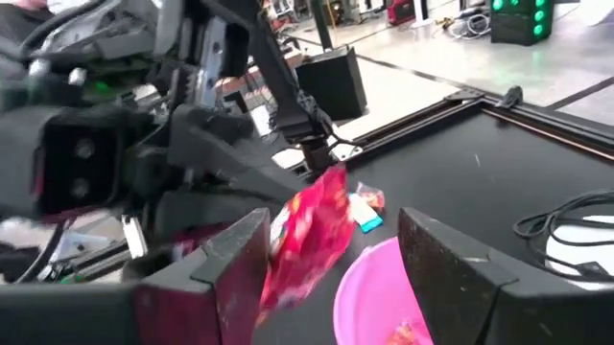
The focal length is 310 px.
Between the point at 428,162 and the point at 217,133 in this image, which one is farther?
the point at 428,162

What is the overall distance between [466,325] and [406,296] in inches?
10.50

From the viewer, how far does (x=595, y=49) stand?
2387mm

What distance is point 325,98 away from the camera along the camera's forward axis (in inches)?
106.40

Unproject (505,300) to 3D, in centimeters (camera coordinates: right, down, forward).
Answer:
(3.7, 2.4, 5.8)

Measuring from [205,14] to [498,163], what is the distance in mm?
504

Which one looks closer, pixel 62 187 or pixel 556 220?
pixel 62 187

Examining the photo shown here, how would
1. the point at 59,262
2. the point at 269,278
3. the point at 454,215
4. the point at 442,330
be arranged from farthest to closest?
1. the point at 59,262
2. the point at 454,215
3. the point at 269,278
4. the point at 442,330

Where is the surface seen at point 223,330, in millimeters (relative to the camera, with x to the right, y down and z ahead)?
(-17, 32, 62)

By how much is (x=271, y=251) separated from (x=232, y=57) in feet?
0.448

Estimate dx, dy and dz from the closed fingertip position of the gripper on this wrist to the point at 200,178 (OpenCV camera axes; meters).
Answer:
(-0.068, -0.014, 0.062)

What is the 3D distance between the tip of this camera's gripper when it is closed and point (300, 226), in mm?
12

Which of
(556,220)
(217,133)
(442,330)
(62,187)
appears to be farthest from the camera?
(556,220)

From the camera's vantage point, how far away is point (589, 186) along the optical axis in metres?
0.411

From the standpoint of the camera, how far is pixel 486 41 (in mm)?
3247

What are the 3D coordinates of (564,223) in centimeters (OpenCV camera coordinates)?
(28.3, 5.9, 33.7)

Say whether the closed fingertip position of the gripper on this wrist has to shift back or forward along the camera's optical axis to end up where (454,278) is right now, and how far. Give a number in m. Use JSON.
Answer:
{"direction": "back", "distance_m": 0.036}

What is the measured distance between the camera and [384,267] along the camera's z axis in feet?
0.983

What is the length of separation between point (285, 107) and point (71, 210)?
0.433 m

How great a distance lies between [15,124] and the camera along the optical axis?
0.404 feet

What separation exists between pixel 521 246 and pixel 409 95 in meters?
2.632

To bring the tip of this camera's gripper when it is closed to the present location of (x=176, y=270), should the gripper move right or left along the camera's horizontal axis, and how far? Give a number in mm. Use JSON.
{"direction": "left", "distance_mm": 37}

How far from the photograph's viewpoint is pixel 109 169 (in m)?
0.156

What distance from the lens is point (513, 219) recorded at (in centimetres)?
40.7

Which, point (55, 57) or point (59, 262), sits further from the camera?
point (59, 262)

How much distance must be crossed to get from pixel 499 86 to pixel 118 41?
278.9cm

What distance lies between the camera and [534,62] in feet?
8.312
